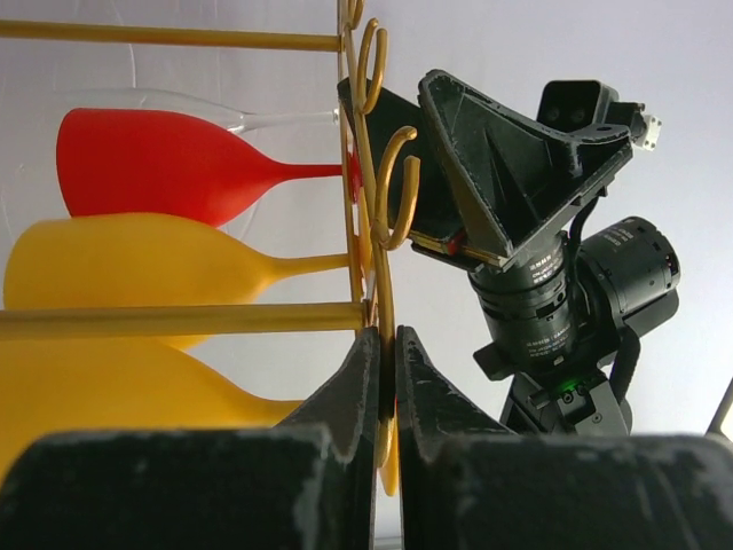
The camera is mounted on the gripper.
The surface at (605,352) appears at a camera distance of 30 centimetres.
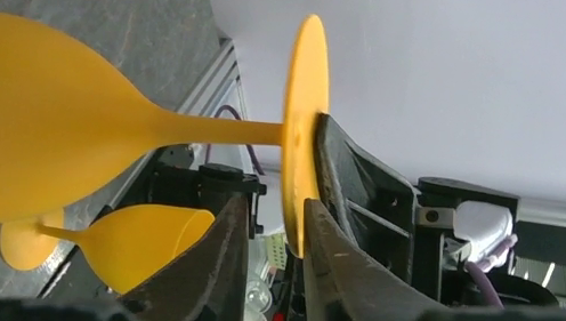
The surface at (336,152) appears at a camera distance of 18 centimetres.
